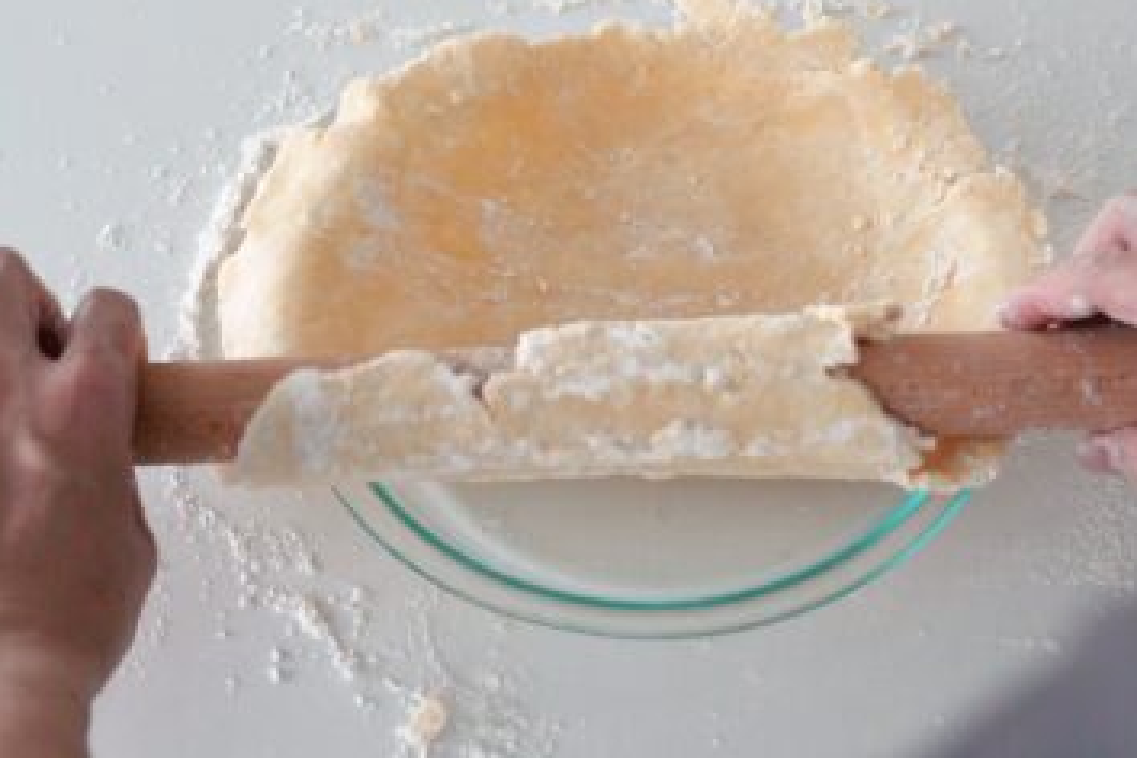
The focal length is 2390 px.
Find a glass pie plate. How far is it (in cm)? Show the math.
Location: (653, 544)
Opposite edges: (345, 505), (923, 544)
Apparent span = √((923 − 345)² + (544 − 505)²) = 579 px
Real span ≈ 20.1 cm
Distance from the camera = focal length × real span / apparent span = 2390 × 20.1 / 579 = 83.0 cm
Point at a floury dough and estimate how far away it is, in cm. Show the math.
Location: (631, 236)
Opposite edges: (220, 306), (1035, 216)
Apparent span = √((1035 − 220)² + (306 − 216)²) = 820 px
Real span ≈ 30.3 cm
Distance from the camera = focal length × real span / apparent span = 2390 × 30.3 / 820 = 88.3 cm
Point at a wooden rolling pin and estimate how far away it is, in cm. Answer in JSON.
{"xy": [897, 374], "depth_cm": 79.4}
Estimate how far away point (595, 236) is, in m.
0.89
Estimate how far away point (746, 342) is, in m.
0.80
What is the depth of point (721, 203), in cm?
90.1
